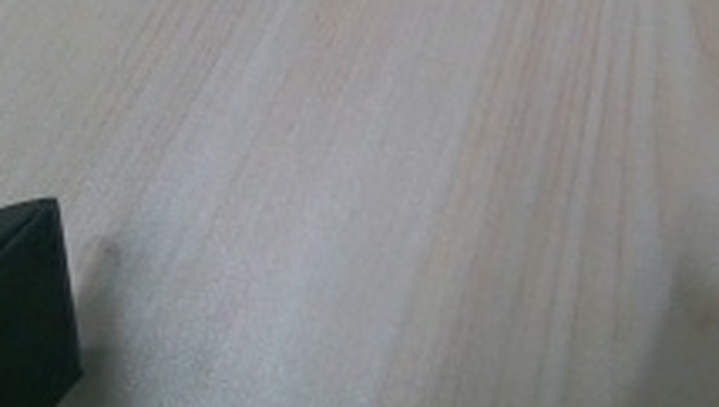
[request] Tell me the distance from the viewpoint to the spot at pixel (216, 190). In meters, please. Return JSON.
[reply] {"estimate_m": 0.108}
[request] Guess how far the spot at pixel (505, 18) is from the lens. In meters, please. Return JSON.
[reply] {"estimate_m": 0.123}
[request] Checking: how far is the spot at pixel (539, 395) from my camera right now (meters)? Return JSON.
[reply] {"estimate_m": 0.097}
